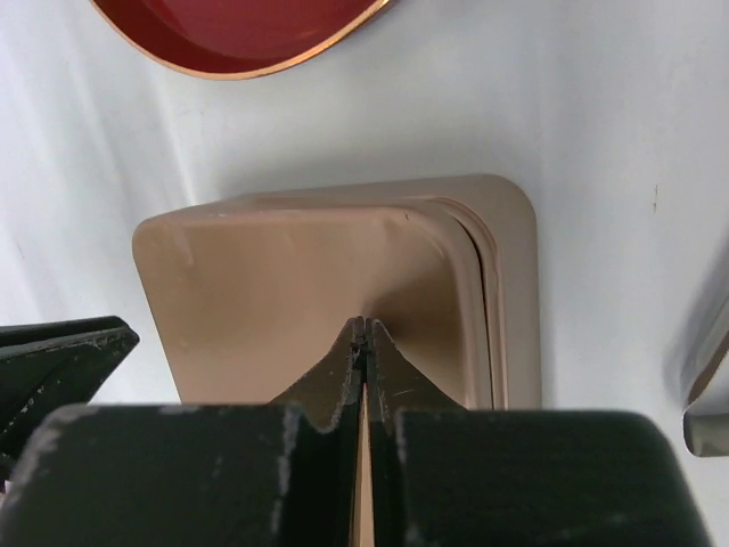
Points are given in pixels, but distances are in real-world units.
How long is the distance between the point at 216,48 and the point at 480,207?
17.6 cm

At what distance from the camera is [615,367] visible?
18.0 centimetres

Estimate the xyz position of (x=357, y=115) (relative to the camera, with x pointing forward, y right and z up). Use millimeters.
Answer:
(207, -6, 75)

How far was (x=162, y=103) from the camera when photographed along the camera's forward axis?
0.905 feet

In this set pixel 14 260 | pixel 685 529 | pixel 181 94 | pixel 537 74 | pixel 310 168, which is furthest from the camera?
pixel 14 260

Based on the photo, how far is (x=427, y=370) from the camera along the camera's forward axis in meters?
0.14

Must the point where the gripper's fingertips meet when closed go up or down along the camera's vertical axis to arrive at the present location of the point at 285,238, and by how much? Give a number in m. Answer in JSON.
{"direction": "up", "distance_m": 0.030}

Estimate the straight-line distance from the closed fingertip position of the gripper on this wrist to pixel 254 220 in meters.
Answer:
0.06

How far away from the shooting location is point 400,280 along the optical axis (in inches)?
5.47

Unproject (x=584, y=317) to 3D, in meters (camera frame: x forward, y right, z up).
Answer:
(0.181, 0.088, -0.017)

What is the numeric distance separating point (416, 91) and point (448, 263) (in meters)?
0.10

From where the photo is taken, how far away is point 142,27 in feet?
0.80

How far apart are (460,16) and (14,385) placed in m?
0.27

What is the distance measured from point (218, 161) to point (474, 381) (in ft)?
0.67

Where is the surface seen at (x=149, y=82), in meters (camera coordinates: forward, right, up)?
(0.277, -0.138, 0.122)

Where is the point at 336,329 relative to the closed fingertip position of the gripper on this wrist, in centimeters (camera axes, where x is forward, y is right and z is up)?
(1.2, -1.1, -0.3)

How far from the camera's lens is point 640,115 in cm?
15.0

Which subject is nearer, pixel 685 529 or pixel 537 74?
pixel 685 529

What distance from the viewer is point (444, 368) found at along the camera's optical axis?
0.14 metres

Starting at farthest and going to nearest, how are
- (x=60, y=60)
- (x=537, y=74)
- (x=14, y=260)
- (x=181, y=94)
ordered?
1. (x=14, y=260)
2. (x=60, y=60)
3. (x=181, y=94)
4. (x=537, y=74)

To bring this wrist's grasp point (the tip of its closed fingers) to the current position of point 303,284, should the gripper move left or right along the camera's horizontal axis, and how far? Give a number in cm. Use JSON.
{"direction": "left", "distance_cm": 2.3}

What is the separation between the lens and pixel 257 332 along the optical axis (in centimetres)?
18.9

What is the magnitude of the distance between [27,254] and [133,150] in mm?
249

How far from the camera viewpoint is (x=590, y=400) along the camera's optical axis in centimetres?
19.0

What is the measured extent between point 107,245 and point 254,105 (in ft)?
0.69

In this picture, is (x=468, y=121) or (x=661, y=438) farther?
(x=468, y=121)

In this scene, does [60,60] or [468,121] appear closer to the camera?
[468,121]
